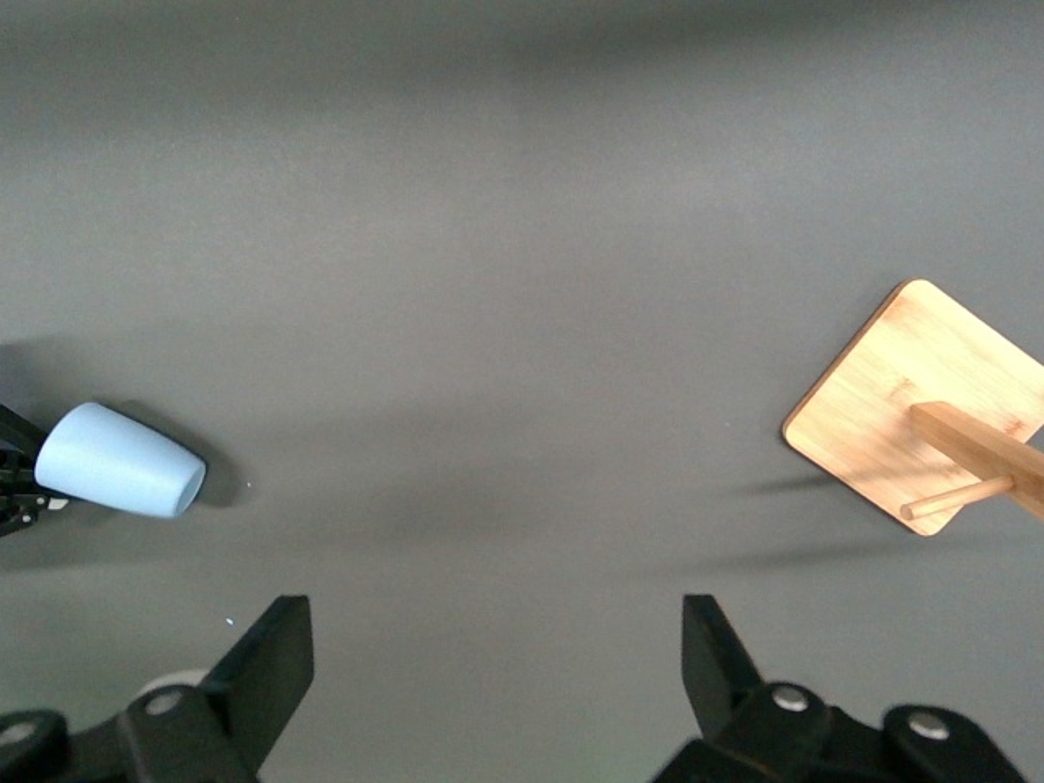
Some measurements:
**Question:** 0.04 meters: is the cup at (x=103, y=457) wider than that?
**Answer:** Yes.

